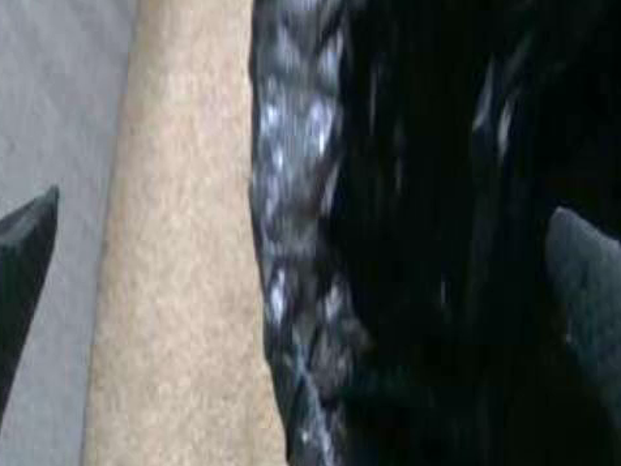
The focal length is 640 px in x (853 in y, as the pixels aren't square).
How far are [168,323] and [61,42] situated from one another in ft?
0.556

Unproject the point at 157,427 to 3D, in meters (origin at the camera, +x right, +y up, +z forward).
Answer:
(-0.105, -0.099, 0.424)

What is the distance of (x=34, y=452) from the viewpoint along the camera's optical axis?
0.405m

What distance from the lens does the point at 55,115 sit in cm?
43.2

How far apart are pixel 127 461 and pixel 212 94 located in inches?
8.49

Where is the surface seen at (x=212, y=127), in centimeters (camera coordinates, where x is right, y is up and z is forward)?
(-7.7, 6.1, 48.5)

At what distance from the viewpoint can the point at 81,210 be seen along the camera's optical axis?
17.96 inches

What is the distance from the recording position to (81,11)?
1.512ft

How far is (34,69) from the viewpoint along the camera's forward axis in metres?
0.413

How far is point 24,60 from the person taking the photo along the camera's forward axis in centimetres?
40.6

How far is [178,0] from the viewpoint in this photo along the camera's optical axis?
0.541m

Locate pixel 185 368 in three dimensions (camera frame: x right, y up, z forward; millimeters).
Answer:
(-86, -70, 431)

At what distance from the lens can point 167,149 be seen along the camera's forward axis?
0.491 meters

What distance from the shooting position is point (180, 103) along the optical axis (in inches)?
19.77
